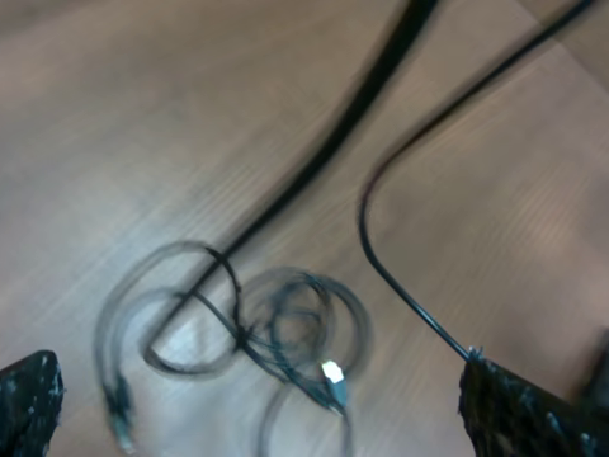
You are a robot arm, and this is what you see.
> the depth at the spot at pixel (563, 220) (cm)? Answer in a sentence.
The camera is separated from the spot at pixel (563, 220) by 62.9 cm.
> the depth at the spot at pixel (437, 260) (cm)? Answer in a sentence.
The camera is separated from the spot at pixel (437, 260) by 52.3 cm.
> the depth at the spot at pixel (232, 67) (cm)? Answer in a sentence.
The camera is separated from the spot at pixel (232, 67) by 51.4 cm.
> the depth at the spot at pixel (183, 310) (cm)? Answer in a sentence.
The camera is separated from the spot at pixel (183, 310) by 39.3 cm.
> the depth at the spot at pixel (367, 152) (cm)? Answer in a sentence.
The camera is separated from the spot at pixel (367, 152) by 54.2 cm.
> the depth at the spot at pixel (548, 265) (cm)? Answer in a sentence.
The camera is separated from the spot at pixel (548, 265) by 58.6 cm.
